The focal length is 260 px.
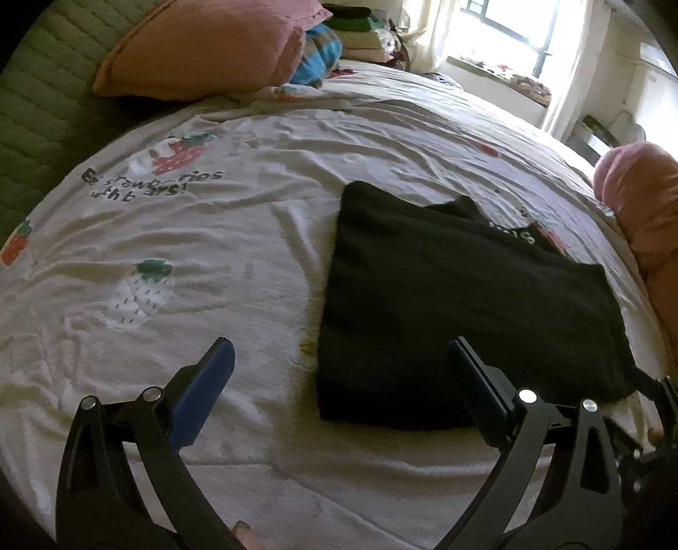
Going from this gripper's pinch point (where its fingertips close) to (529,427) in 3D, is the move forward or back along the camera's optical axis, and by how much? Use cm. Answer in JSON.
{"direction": "back", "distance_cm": 8.3}

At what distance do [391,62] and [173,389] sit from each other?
190.7cm

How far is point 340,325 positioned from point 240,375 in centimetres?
7.3

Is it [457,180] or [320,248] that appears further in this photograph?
[457,180]

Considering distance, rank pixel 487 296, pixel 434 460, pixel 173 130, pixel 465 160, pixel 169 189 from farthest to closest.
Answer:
pixel 465 160 > pixel 173 130 > pixel 169 189 > pixel 487 296 > pixel 434 460

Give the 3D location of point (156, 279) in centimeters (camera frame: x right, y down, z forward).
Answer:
(-15.0, 0.8, 17.8)

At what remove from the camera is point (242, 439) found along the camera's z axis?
0.394 feet

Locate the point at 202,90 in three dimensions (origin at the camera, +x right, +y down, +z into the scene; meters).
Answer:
(-0.272, -0.359, 0.378)

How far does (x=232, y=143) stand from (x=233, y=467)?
1.250 ft

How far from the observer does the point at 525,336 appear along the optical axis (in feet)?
0.578

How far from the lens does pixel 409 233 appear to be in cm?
24.1

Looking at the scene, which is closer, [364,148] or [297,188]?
[297,188]

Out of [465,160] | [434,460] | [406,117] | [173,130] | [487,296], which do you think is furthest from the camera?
[406,117]

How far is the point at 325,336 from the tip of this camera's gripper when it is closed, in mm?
33

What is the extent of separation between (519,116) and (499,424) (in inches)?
122.33

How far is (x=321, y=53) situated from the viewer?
507mm

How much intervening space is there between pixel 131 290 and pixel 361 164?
0.998 ft

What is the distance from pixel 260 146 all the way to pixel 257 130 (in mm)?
61

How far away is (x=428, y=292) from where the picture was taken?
0.633ft

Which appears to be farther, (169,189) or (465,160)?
(465,160)

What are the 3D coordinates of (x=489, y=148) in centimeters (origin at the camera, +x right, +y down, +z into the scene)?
(33.4, -26.9, 46.3)

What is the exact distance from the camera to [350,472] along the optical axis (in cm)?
11.7

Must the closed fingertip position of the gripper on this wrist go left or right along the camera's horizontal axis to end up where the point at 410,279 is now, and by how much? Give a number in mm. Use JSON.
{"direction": "right", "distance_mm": 57}

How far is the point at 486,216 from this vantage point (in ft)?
1.001

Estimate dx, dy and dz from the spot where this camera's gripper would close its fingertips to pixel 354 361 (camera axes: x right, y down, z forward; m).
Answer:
(0.010, 0.021, 0.020)

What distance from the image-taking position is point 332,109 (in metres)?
0.449

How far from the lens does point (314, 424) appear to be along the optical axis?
0.135 m
